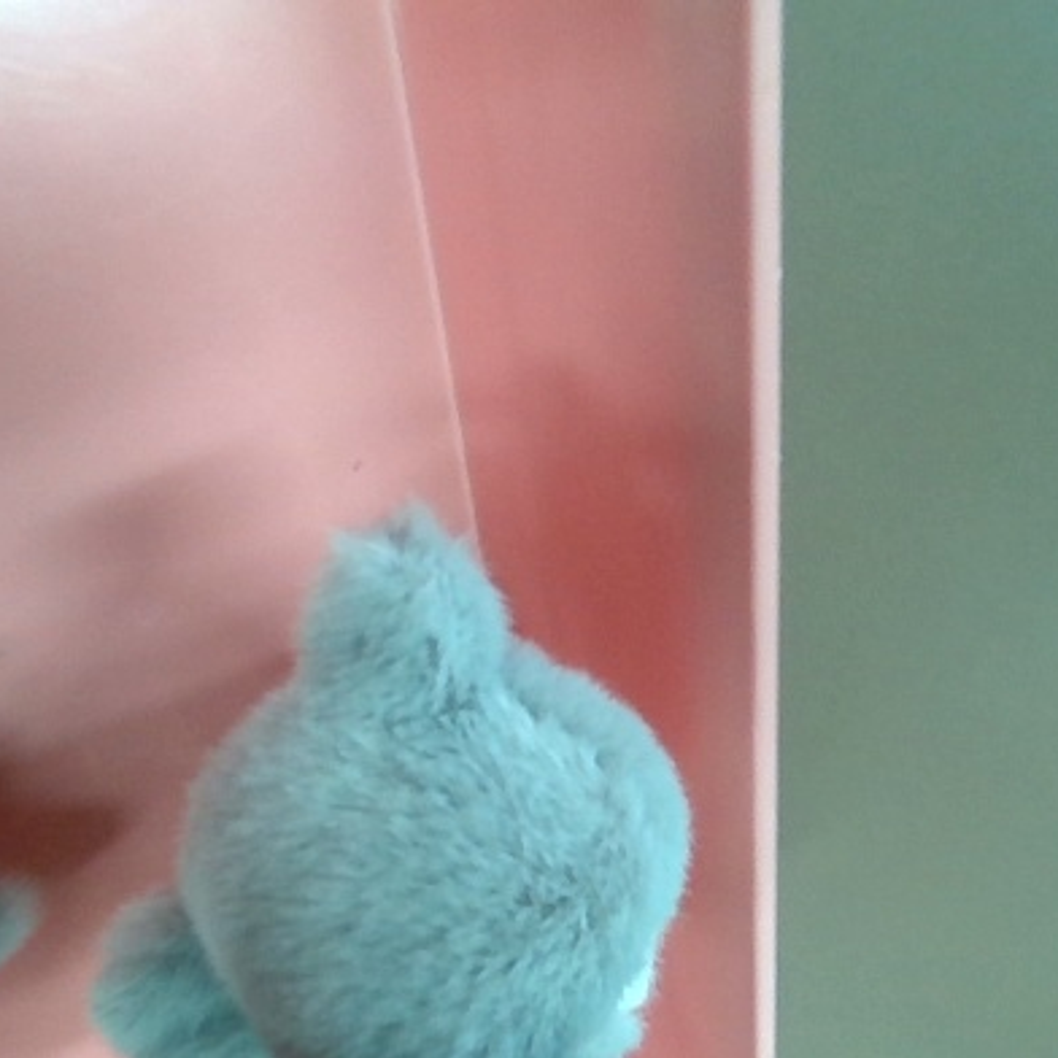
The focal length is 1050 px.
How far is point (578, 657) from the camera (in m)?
0.210
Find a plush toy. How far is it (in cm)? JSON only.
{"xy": [411, 929], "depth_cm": 11.7}
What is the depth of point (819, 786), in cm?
33.1
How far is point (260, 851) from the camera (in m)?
0.122
